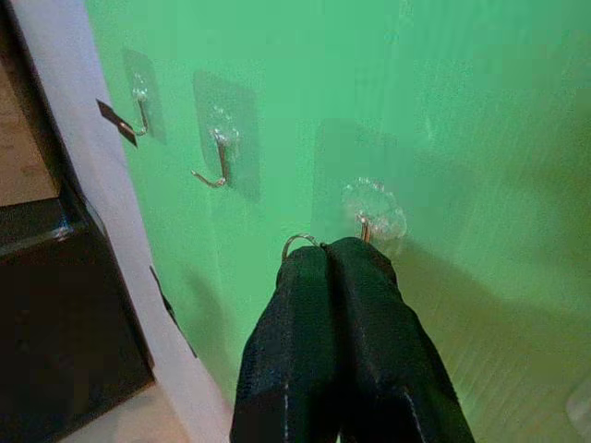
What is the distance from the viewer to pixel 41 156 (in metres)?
0.69

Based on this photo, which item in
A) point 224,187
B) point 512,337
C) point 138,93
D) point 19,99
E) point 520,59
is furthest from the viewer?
point 19,99

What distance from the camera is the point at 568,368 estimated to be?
81 millimetres

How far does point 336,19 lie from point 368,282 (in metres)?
0.07

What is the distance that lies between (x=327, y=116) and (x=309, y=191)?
0.03 meters

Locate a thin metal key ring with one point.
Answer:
[297,242]

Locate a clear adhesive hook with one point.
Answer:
(369,216)

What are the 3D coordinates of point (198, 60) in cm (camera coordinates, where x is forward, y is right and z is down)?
(15.7, -4.0, -6.6)

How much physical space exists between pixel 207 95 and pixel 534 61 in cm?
12.9

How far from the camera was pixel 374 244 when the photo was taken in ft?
0.37

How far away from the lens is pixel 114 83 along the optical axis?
0.27 meters

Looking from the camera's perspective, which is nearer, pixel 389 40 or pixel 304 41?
pixel 389 40

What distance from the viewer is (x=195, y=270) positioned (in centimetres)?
28.7

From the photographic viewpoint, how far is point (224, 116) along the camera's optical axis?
0.16 metres

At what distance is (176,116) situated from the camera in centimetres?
19.9

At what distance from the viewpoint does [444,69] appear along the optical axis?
0.08m

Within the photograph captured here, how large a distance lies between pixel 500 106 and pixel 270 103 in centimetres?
7.8

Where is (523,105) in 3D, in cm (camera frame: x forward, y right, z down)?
(6.7, 4.2, -2.0)

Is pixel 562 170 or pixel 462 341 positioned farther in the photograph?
pixel 462 341
